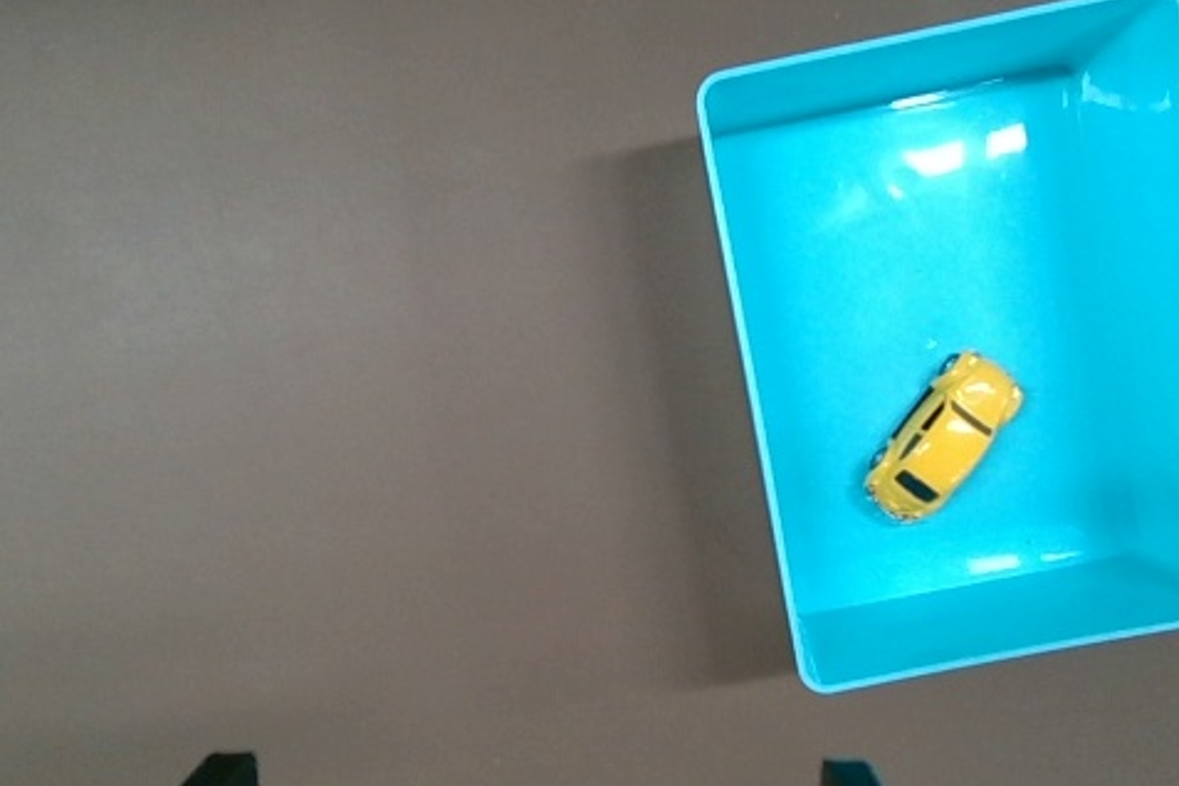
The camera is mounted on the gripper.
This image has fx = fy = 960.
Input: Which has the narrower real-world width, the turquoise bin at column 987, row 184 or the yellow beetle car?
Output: The yellow beetle car.
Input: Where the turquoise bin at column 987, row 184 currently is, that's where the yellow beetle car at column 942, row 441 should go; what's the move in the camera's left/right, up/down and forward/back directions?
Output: 3.3 centimetres to the right, 15.3 centimetres up, 1.6 centimetres forward.
